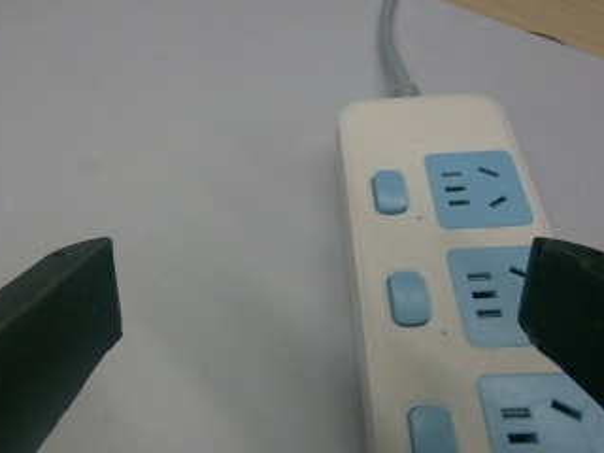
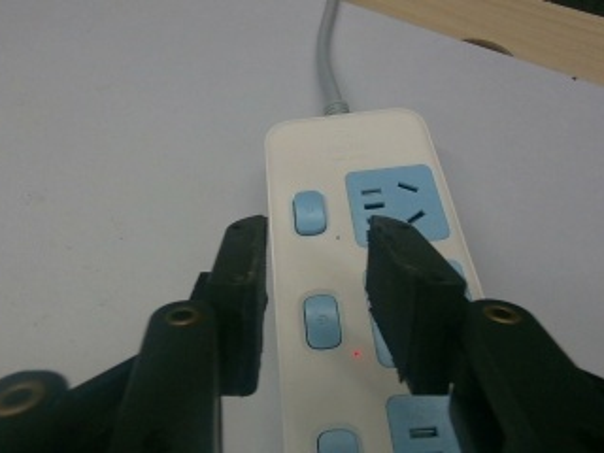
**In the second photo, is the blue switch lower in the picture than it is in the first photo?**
yes

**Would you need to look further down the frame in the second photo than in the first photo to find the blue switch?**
yes

